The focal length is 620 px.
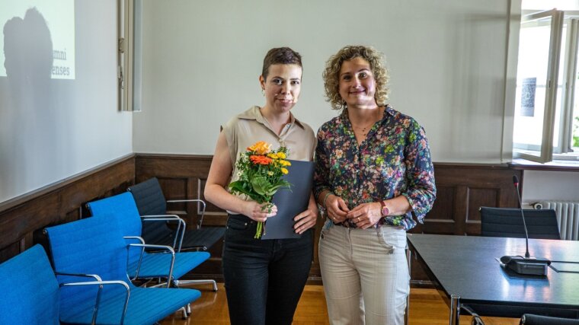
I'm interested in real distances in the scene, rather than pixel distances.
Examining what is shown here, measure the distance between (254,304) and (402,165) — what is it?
83 cm

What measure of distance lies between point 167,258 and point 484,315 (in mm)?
2121

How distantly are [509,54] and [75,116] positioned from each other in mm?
3482

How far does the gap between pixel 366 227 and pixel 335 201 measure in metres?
0.16

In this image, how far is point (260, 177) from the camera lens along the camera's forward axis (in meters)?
2.27

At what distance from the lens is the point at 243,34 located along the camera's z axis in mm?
5152

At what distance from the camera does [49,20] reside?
10.8 feet

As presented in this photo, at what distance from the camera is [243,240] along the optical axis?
2445mm

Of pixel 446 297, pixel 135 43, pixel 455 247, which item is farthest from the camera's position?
pixel 135 43

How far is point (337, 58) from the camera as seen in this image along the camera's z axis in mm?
2646

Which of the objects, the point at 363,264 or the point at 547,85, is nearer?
the point at 363,264

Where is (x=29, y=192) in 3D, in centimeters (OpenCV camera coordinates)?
(-133, 15, 314)

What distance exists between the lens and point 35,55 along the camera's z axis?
314cm

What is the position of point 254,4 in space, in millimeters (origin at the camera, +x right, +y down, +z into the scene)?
(-294, -1317, 5125)

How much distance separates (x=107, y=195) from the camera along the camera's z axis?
4.39 m

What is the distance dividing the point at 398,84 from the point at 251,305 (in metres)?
3.23

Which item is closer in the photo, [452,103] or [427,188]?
[427,188]

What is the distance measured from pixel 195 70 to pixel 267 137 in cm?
282

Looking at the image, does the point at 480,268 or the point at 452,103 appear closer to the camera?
the point at 480,268

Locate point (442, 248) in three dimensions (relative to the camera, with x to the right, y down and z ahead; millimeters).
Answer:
(764, 430, 3082)

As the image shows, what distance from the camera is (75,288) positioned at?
10.2 feet

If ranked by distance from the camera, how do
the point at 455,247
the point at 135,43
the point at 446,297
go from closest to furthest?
the point at 446,297
the point at 455,247
the point at 135,43

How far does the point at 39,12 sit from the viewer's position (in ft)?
10.4
